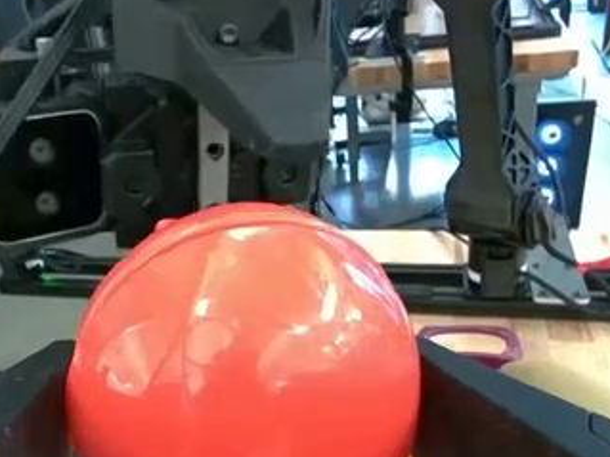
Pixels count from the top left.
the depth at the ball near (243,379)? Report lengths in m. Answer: The camera is separated from the ball near (243,379) by 0.08 m.
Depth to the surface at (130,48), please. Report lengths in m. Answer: The scene depth at the surface at (130,48) is 0.17 m.
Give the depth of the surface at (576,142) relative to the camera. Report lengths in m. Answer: The surface at (576,142) has a depth from the camera of 2.34 m.
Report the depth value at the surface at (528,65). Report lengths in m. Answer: The camera is separated from the surface at (528,65) by 1.58 m.
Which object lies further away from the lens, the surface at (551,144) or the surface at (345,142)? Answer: Between the surface at (551,144) and the surface at (345,142), the more distant from the lens is the surface at (345,142).
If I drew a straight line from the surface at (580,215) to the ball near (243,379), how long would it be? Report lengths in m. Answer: The surface at (580,215) and the ball near (243,379) sit about 2.58 m from each other.
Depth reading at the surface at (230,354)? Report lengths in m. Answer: The picture puts the surface at (230,354) at a depth of 0.08 m.
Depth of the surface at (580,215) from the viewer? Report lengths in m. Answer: The distance between the lens and the surface at (580,215) is 2.47 m.
